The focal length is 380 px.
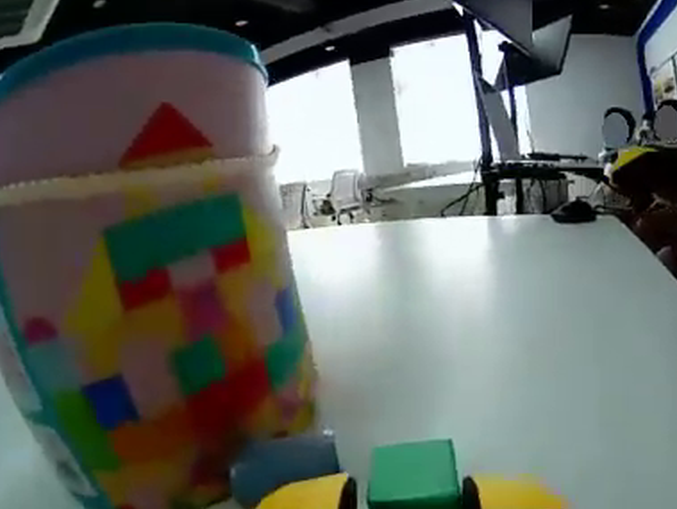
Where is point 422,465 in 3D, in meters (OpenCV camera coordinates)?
(0.026, 0.069, 0.107)

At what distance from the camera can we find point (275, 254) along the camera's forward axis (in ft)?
0.579

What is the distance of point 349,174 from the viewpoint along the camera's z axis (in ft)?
15.144

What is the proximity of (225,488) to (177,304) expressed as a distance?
86mm

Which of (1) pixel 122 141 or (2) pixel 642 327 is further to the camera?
(2) pixel 642 327

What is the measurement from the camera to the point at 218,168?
13.9 centimetres

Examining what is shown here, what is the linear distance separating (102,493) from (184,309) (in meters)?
0.100

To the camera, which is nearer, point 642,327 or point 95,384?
point 95,384

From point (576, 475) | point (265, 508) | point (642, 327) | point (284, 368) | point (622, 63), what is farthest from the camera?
point (622, 63)

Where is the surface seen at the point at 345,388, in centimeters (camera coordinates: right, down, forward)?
(0.3, 8.1, 22.0)

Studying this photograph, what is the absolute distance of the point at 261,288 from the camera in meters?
0.163

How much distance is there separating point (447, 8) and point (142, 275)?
4516mm

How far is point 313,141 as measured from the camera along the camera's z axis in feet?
17.285

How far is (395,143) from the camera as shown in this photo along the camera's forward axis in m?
4.810

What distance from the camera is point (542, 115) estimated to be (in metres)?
3.802

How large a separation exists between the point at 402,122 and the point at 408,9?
5.178ft

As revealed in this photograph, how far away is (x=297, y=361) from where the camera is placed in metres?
0.185

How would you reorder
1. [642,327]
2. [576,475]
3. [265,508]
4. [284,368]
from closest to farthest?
1. [265,508]
2. [576,475]
3. [284,368]
4. [642,327]

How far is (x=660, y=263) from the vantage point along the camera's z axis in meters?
0.317

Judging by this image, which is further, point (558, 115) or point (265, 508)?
point (558, 115)

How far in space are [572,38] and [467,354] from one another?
4919 millimetres

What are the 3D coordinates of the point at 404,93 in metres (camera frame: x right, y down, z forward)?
(0.793, -2.165, 4.653)

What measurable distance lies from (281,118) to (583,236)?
5483mm
